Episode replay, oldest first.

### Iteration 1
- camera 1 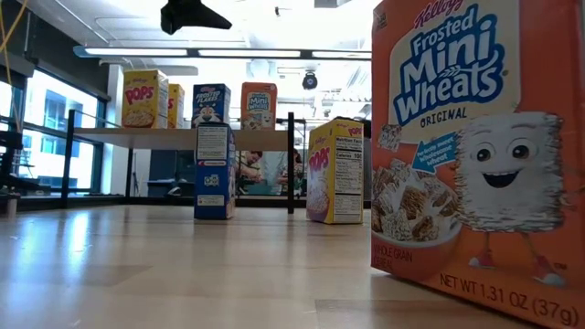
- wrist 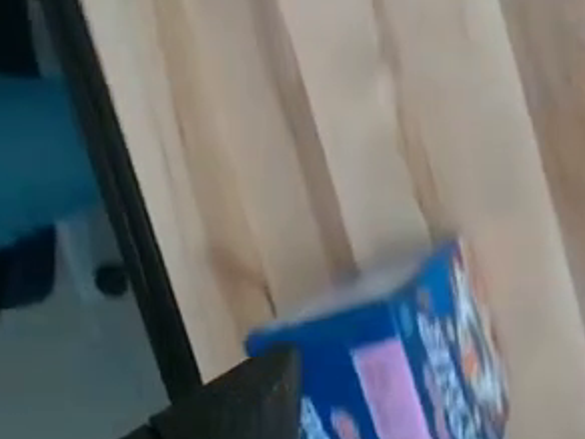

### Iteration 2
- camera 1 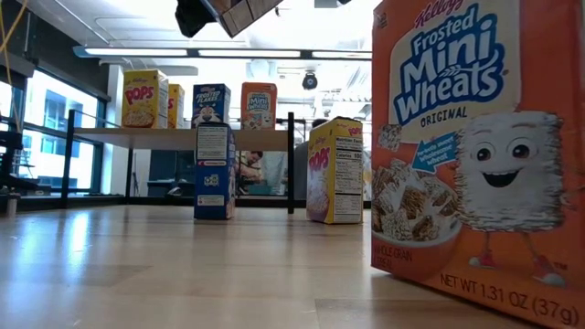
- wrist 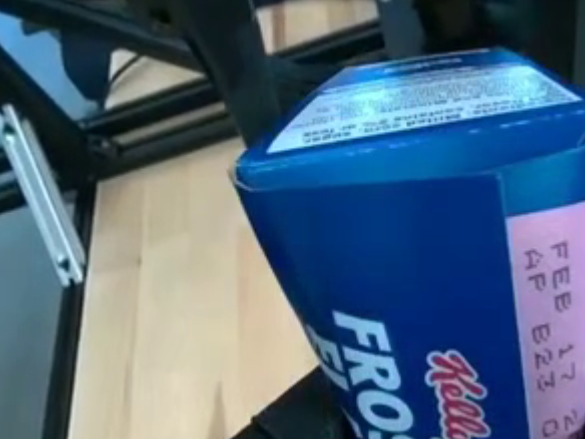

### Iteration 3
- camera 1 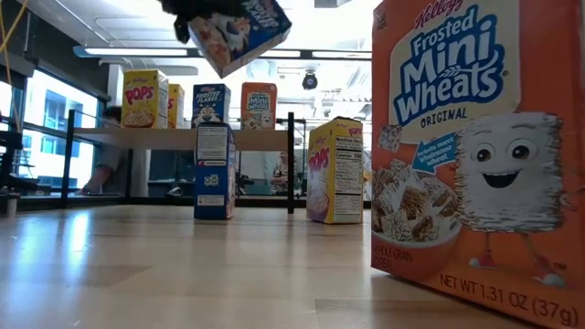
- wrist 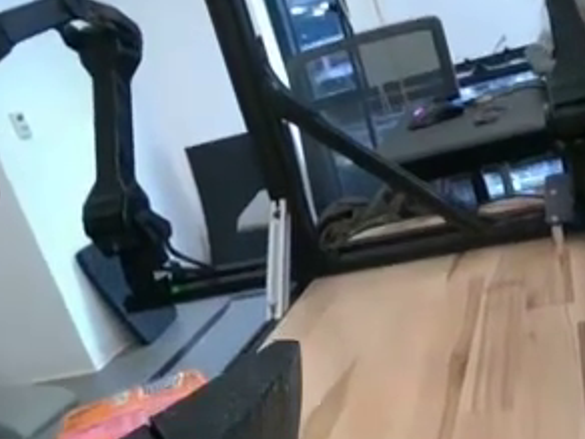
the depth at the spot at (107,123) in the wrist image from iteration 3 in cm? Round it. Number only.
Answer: 90
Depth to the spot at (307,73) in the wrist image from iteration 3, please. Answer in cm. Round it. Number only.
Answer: 198
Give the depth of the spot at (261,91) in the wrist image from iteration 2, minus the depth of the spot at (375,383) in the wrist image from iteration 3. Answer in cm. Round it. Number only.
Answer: -37
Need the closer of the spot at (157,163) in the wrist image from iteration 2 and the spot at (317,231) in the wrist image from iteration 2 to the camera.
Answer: spot at (317,231) in the wrist image from iteration 2
